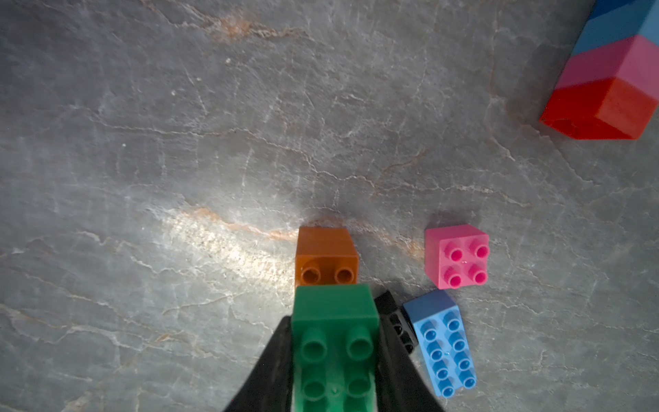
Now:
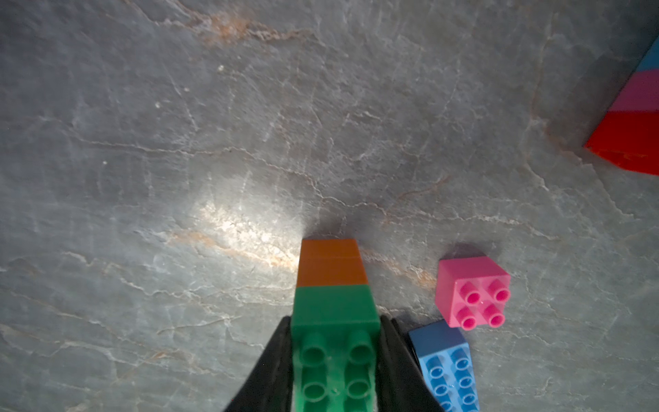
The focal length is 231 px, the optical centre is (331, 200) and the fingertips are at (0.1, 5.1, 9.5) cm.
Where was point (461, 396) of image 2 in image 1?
[457, 362]
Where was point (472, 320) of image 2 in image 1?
[457, 278]
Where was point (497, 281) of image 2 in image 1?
[477, 240]
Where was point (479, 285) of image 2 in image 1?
[461, 244]
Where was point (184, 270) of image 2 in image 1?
[191, 246]
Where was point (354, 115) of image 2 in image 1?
[341, 97]
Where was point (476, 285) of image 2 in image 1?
[458, 244]
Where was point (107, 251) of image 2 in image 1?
[120, 230]
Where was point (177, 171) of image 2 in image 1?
[188, 151]
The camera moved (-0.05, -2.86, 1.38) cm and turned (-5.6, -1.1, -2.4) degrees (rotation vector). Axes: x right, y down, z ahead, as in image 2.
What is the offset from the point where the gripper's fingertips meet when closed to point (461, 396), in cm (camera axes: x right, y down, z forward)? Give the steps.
Same point in image 1: (457, 362)
Lens distortion: small
With the camera's turn undone = (457, 362) rotated by (5.6, 1.1, 2.4) degrees = (449, 337)
Disparity in y = 337 - 396 = -59 px
Pixels from centre = 337 - 200 = 137 px
Depth = (focal length * move down - pixels from centre * move ahead) / disparity = (231 * (-2.86) - 137 * 1.38) / (-59) = (-660.66 - 189.06) / (-59) = -849.72 / (-59) = 14.4 cm
Right of the camera ≈ 8.1 cm
Down from the camera ≈ 11.4 cm
From the fingertips = (right, down, depth) - fingertips = (8.1, 11.4, 14.4) - (0.1, 5.1, 9.5) = (8.0, 6.3, 4.9) cm
If I closed now, would that point be between the fingertips? no
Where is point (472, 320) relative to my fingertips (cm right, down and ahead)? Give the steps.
Same point in image 1: (457, 278)
Lens distortion: small
With the camera's turn undone = (457, 278) rotated by (5.6, 1.1, 2.4) degrees = (456, 259)
Disparity in y = 259 - 320 = -61 px
Pixels from centre = 259 - 200 = 59 px
Depth = (focal length * move down - pixels from centre * move ahead) / disparity = (231 * (-2.86) - 59 * 1.38) / (-61) = (-660.66 - 81.42) / (-61) = -742.08 / (-61) = 12.2 cm
Right of the camera ≈ 7.4 cm
Down from the camera ≈ 5.9 cm
From the fingertips = (right, down, depth) - fingertips = (7.4, 5.9, 12.2) - (0.1, 5.1, 9.5) = (7.3, 0.8, 2.7) cm
If I closed now, would that point be between the fingertips? no
